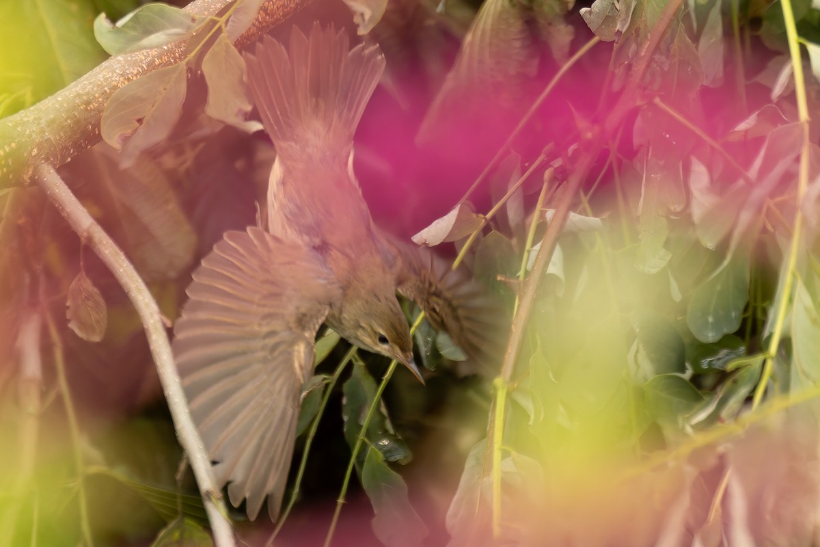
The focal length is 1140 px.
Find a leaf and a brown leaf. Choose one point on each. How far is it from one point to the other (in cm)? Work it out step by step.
Leaf: pixel (149, 217), depth ≈ 39.8 cm
Brown leaf: pixel (86, 309), depth ≈ 36.4 cm
Difference across the image ≈ 3.3 cm
Depth difference = 39.8 - 36.4 = 3.4 cm
Total distance = √(difference across the image² + depth difference²) = √(3.3² + 3.4²) = 4.7 cm
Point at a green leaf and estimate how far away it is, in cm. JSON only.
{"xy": [144, 111], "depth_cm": 31.1}
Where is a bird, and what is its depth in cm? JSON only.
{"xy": [303, 273], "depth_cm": 37.9}
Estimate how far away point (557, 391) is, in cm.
31.5
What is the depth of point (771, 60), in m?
0.358
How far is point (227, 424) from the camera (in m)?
0.343
